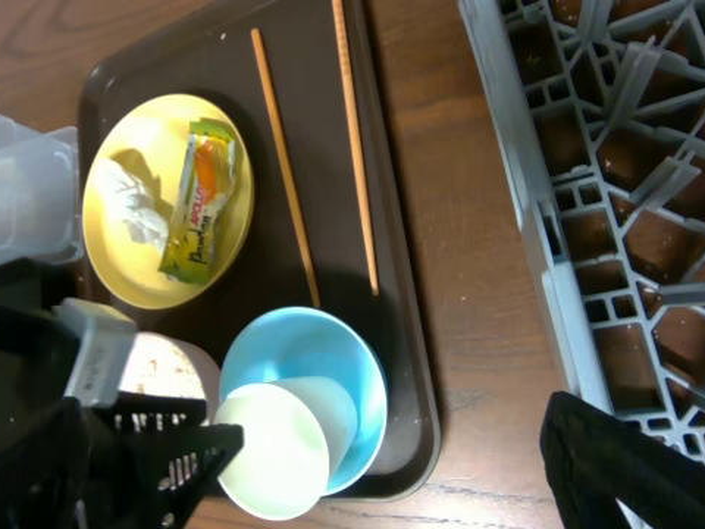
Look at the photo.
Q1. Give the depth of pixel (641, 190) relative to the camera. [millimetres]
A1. 271 mm

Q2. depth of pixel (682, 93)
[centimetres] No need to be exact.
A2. 28 cm

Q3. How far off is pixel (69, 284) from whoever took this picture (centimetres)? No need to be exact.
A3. 44 cm

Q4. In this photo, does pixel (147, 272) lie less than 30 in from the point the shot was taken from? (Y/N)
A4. Y

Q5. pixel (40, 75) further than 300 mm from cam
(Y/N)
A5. Y

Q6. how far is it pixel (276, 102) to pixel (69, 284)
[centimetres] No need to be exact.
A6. 27 cm

